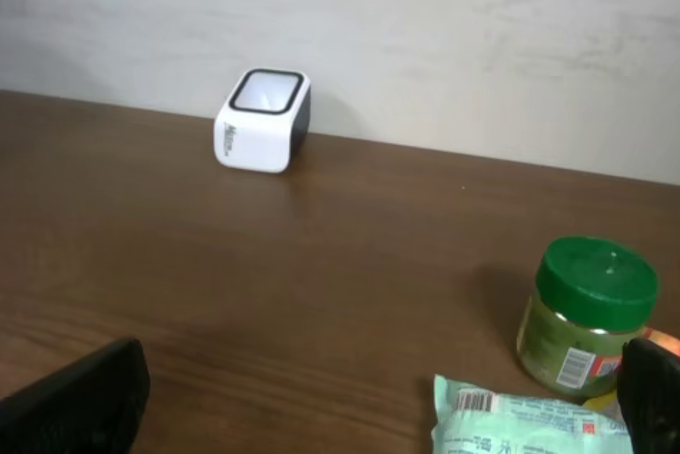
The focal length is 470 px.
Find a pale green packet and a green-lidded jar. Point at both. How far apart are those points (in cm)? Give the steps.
Pale green packet: pixel (490, 423), depth ≈ 23.1 cm
Green-lidded jar: pixel (596, 295), depth ≈ 25.4 cm
Gap across the image ≈ 8.7 cm
Depth gap = 25.4 - 23.1 = 2.3 cm
Distance = sqrt(gap across the image^2 + depth gap^2) = sqrt(8.7^2 + 2.3^2) = 9.0 cm
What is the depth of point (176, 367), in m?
0.297
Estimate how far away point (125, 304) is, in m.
0.342
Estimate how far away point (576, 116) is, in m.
0.575
